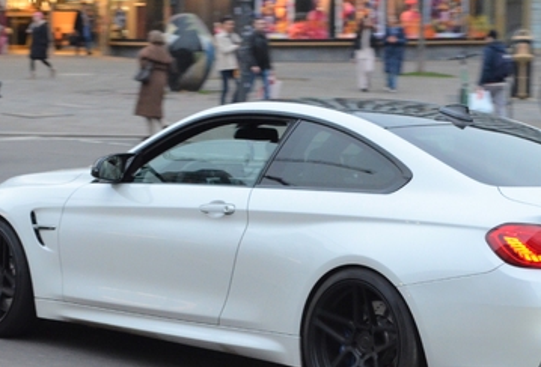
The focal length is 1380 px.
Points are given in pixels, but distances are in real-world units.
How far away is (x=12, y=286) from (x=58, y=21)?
138 ft

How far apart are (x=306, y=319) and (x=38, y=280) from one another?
1910 millimetres

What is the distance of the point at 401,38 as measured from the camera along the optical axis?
33586 mm

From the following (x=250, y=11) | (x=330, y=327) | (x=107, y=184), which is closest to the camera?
(x=330, y=327)

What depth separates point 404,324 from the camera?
18.9 feet

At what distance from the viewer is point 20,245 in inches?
299

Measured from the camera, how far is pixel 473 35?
5319 cm

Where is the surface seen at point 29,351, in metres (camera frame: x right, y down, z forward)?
(-1.29, 0.90, 7.42)

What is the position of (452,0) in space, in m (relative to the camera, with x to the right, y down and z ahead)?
(6.94, -6.96, 52.65)

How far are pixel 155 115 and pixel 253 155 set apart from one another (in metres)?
14.8

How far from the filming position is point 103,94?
1313 inches

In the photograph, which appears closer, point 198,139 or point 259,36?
point 198,139

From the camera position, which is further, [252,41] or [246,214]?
[252,41]

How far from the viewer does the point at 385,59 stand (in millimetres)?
33490

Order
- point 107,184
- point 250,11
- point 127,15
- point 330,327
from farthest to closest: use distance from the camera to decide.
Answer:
point 127,15 > point 250,11 > point 107,184 > point 330,327

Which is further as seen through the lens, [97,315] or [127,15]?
[127,15]

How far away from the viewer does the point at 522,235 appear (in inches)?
219

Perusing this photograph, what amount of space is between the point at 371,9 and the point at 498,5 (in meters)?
6.70

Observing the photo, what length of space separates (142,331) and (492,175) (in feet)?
6.55

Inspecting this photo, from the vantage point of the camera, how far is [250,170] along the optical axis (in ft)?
21.9

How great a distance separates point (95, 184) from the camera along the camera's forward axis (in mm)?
7337

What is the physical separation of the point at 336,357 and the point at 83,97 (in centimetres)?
2675

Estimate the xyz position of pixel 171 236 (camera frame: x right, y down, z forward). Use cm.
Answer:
(-49, 26, 678)
